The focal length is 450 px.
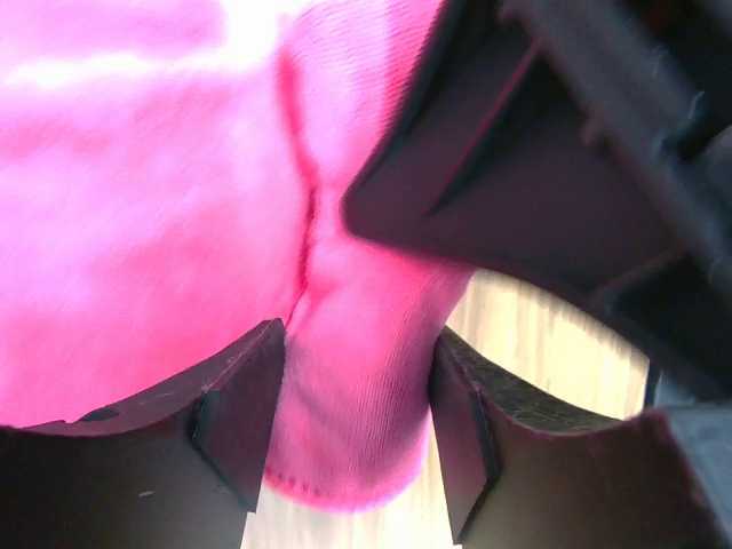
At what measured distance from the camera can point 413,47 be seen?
11.3 cm

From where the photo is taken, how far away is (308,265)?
0.469 ft

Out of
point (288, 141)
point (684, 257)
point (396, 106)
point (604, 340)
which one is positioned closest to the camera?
point (684, 257)

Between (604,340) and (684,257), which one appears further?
(604,340)

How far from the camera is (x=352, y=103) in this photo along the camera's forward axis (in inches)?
4.84

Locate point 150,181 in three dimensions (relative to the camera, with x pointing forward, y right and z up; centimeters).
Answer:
(12.6, -6.2, 2.8)

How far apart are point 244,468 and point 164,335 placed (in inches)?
1.89

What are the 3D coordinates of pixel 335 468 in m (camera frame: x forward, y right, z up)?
(0.139, -0.010, -0.058)

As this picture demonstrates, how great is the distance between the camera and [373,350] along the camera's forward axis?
13.1 cm

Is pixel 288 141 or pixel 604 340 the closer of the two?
pixel 288 141

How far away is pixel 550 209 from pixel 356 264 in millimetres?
63

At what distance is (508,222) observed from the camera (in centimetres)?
8.7

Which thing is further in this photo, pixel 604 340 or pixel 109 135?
pixel 604 340

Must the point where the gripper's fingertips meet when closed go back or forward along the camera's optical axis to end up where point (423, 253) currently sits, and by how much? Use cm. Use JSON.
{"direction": "back", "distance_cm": 4.2}

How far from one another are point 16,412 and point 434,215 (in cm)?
12.1

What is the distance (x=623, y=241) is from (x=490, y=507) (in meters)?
0.051

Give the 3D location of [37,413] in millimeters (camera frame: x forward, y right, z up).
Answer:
(120, -90, -36)

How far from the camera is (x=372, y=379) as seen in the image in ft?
0.434

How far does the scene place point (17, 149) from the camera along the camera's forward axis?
0.110 metres

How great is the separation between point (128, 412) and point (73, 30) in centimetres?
10.0

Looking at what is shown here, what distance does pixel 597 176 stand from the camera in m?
0.073

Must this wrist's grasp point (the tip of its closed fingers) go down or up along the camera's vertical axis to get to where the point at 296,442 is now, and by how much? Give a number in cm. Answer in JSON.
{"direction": "down", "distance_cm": 3.5}

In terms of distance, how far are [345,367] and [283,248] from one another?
1.71 inches

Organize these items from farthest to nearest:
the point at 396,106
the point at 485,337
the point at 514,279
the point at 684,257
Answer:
the point at 485,337, the point at 396,106, the point at 514,279, the point at 684,257

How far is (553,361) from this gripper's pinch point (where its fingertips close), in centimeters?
14.9

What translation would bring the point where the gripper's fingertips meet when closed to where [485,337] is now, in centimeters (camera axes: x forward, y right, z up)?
(6.6, 6.2, -1.1)

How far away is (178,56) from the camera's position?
125 mm
